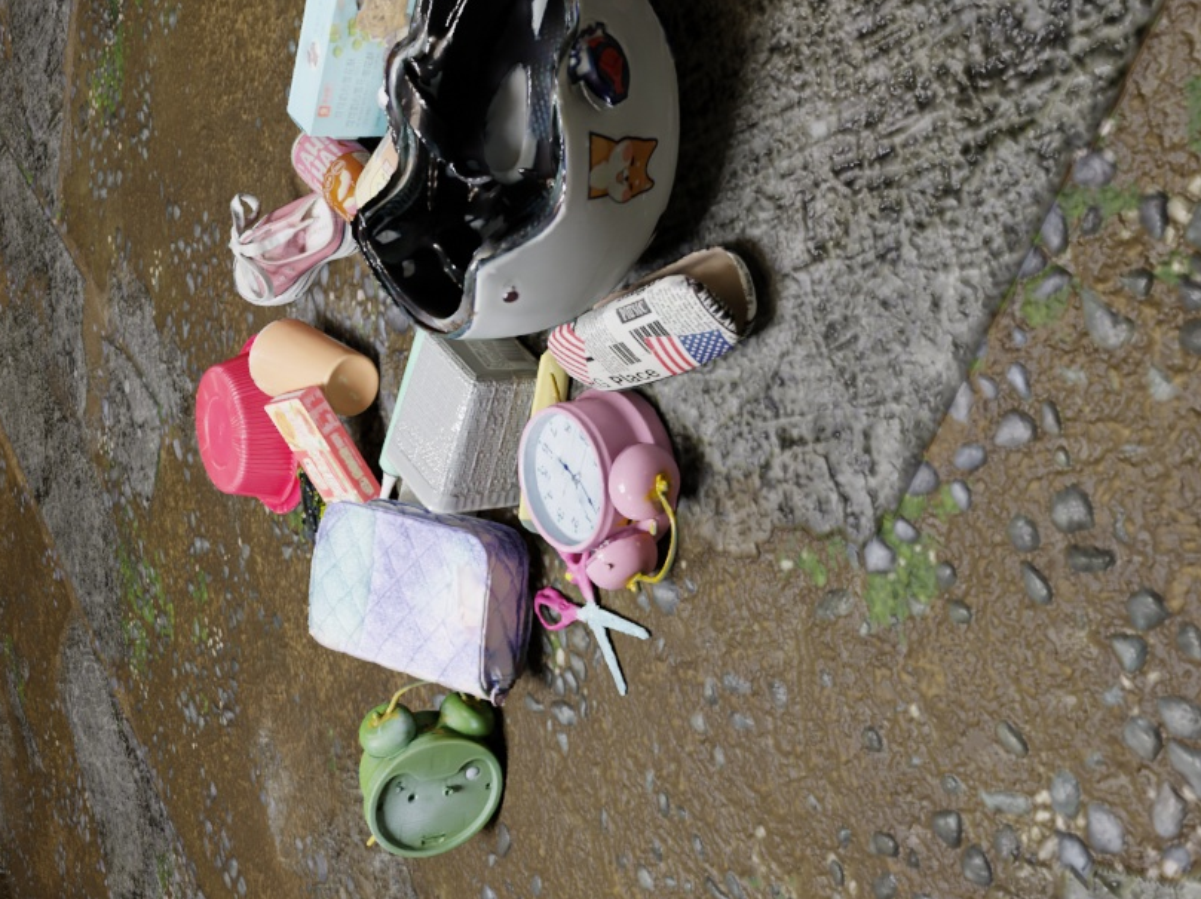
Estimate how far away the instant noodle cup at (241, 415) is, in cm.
143.0
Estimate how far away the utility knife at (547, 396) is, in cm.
99.3
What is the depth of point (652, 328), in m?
0.82
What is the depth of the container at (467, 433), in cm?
103.2
